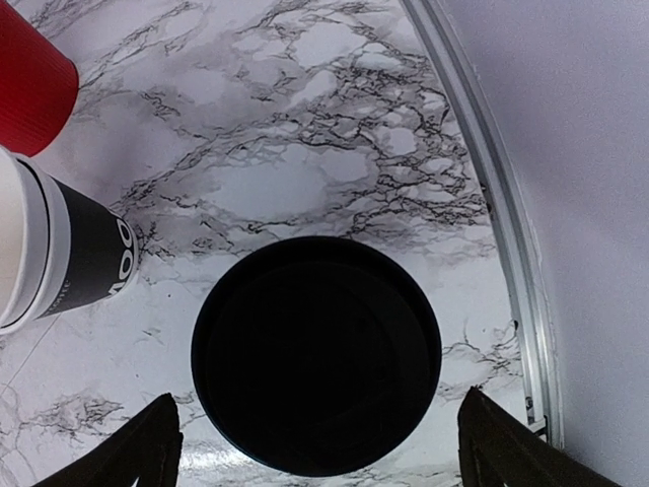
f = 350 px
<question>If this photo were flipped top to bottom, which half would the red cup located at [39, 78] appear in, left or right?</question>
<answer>left</answer>
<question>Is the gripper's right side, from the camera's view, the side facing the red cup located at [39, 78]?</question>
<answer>no</answer>
